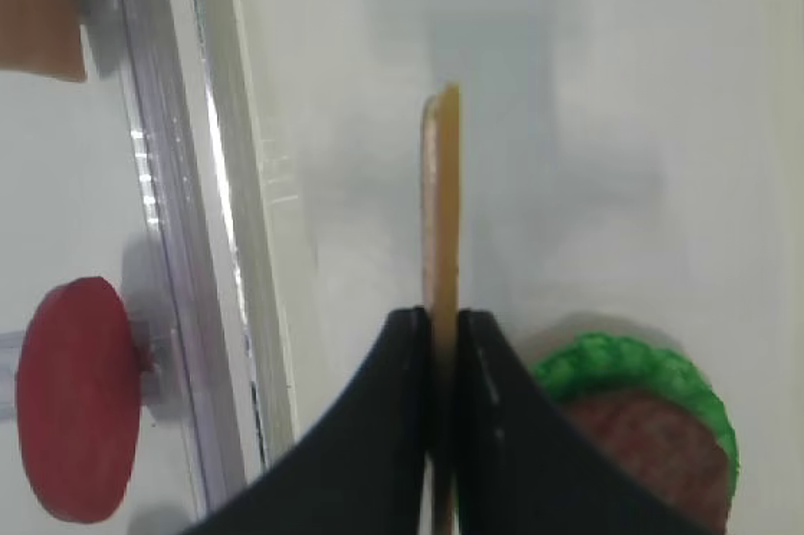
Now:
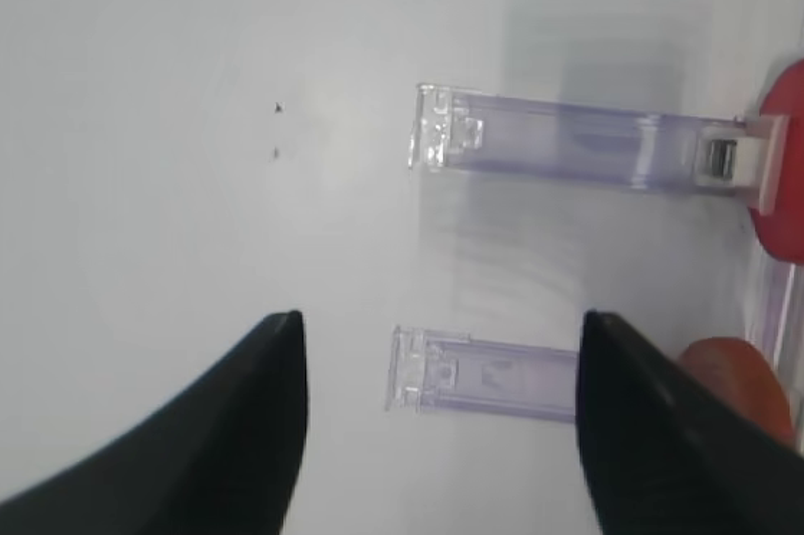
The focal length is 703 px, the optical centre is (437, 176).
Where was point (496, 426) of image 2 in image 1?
out of view
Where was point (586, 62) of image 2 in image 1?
out of view
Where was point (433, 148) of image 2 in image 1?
out of view
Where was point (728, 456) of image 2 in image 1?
on the gripper
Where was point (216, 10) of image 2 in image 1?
out of view
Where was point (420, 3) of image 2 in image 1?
out of view
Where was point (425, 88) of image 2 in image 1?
out of view
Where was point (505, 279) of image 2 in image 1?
out of view
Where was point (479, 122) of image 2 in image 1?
out of view
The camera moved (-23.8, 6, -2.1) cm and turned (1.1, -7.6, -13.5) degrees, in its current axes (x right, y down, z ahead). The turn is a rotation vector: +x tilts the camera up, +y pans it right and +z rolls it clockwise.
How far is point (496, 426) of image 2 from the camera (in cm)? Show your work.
In image 1: out of view, so can't triangulate
Estimated depth ≈ 33.3 cm
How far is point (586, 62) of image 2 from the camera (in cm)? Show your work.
In image 1: out of view, so can't triangulate
Estimated depth ≈ 31.4 cm
